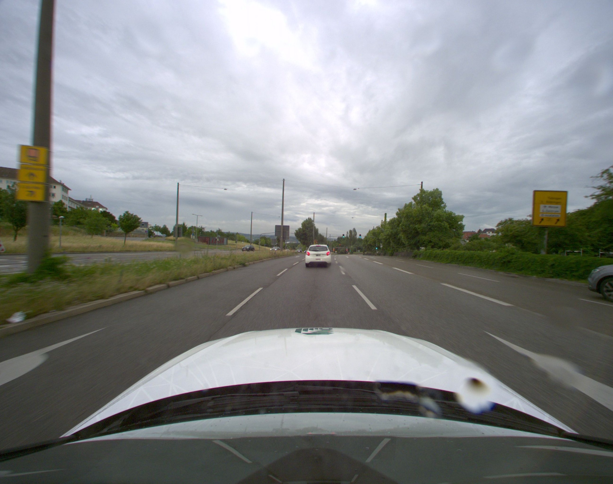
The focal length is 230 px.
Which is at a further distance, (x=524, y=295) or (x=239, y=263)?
(x=239, y=263)

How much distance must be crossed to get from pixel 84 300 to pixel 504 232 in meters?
22.6

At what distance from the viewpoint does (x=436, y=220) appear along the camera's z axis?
27881 mm

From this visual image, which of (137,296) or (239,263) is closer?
(137,296)

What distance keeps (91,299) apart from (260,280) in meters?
4.97

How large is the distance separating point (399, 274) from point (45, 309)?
37.9ft

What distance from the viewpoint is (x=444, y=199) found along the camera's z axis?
30567 mm

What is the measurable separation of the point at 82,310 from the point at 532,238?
79.5 ft

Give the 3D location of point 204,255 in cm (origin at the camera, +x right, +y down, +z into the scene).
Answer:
(-647, 90, 1401)

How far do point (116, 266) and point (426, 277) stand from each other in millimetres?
12474

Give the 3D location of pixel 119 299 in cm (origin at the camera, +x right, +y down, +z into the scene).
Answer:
(-499, 150, 597)

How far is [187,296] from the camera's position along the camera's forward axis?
6518 mm

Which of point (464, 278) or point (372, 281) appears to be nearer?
point (372, 281)

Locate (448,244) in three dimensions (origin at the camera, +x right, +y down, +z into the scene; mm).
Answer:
(16234, 453, 27053)

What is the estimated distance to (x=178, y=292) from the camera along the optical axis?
23.2 ft

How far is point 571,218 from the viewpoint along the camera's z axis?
13.8 meters

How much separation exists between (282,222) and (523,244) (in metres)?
28.5

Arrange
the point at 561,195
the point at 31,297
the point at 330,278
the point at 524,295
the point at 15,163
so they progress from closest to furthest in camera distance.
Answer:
the point at 31,297, the point at 15,163, the point at 524,295, the point at 330,278, the point at 561,195

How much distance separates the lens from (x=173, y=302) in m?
5.85

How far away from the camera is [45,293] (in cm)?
495

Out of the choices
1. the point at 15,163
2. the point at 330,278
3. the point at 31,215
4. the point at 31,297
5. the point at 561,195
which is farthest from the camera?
the point at 31,215

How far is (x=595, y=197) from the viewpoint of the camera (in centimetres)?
1182

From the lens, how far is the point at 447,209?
28.4 m
